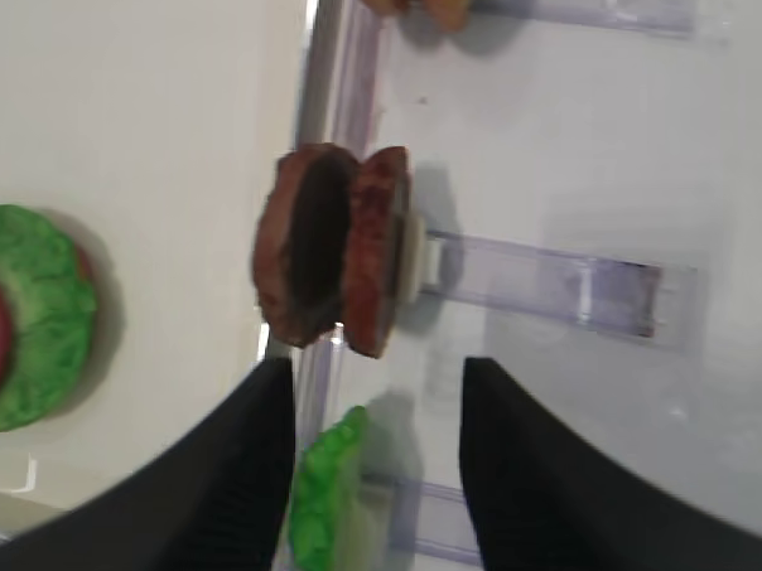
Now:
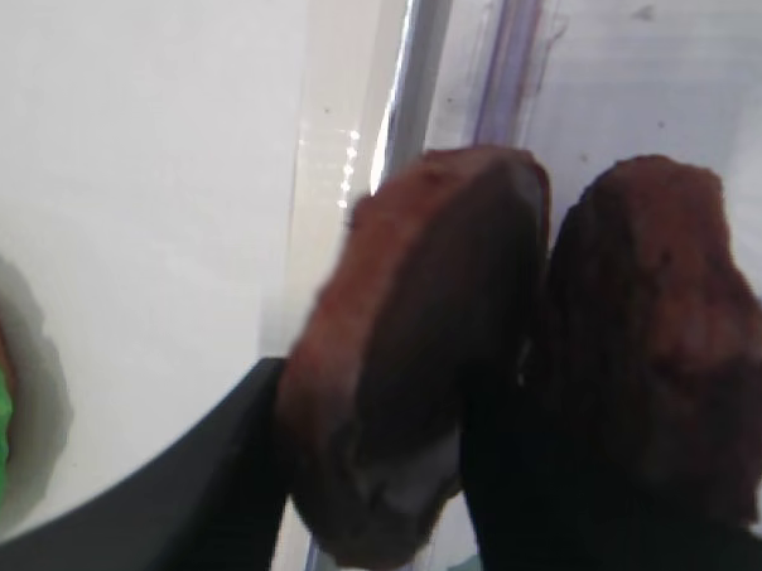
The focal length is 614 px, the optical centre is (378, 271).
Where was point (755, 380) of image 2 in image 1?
[381, 192]
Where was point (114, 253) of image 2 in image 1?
[157, 229]
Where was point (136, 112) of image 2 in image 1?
[174, 155]
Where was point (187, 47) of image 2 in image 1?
[202, 123]
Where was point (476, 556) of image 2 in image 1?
[357, 405]
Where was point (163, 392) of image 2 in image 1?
[178, 308]
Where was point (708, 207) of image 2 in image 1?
[392, 153]
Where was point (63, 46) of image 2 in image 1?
[140, 124]
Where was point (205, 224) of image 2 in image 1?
[206, 212]
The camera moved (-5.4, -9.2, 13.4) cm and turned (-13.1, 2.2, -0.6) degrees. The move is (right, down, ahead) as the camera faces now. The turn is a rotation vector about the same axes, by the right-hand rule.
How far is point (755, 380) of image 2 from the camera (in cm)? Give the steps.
Match in image 1: (381, 192)
Lens distortion: small
With the camera's turn undone = (381, 192) rotated by (13.1, -2.2, 0.6) degrees = (358, 42)
Parallax in x = 358 − 755 = -397 px
Pixels from centre = 358 − 378 = -20 px
Depth = (focal length × move right − pixels from centre × move ahead) ÷ parallax = (614 × (-5.4) − (-20) × 13.4) ÷ (-397) = (-3315.6 − (-268)) ÷ (-397) = -3047.6 ÷ (-397) = 7.7 cm
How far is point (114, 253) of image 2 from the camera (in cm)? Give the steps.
Match in image 1: (157, 229)
Lens distortion: small
With the camera's turn undone = (157, 229) rotated by (13.1, -2.2, 0.6) degrees = (121, 79)
Parallax in y = 79 − 253 = -174 px
Pixels from centre = 79 − 271 = -192 px
Depth = (focal length × move down − pixels from centre × move ahead) ÷ parallax = (614 × (-9.2) − (-192) × 13.4) ÷ (-174) = (-5648.8 − (-2572.8)) ÷ (-174) = -3076 ÷ (-174) = 17.7 cm
